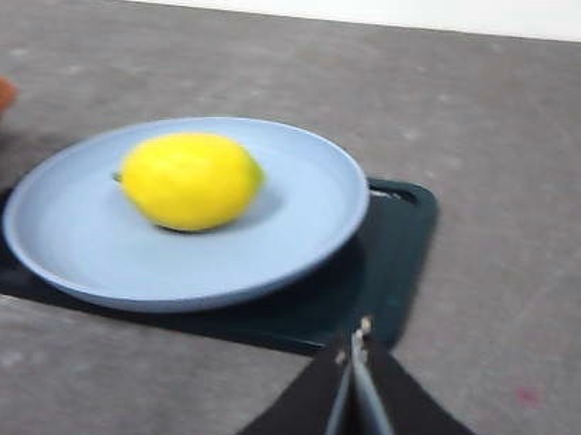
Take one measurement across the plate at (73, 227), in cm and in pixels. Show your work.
True span ≈ 19.3 cm
Edge pixels: (3, 230), (367, 199)
Span in pixels = √((367 - 3)² + (230 - 199)²) = 365 px
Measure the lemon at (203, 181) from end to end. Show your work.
True span ≈ 7.6 cm
Edge pixels: (120, 181), (261, 181)
Span in pixels = 261 - 120 = 141 px
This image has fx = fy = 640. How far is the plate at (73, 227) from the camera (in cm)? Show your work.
Distance = focal length · true span / span in pixels = 640 · 19.3 / 365 = 33.8 cm
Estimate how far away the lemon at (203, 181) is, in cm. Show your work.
Distance = focal length · true span / span in pixels = 640 · 7.6 / 141 = 34.5 cm
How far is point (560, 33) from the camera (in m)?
0.705
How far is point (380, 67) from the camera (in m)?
0.626
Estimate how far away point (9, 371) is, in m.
0.298
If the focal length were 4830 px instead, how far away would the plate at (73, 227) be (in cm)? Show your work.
Distance = focal length · true span / span in pixels = 4830 · 19.3 / 365 = 255.4 cm
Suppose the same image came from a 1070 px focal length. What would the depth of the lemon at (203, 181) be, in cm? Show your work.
Distance = focal length · true span / span in pixels = 1070 · 7.6 / 141 = 57.7 cm
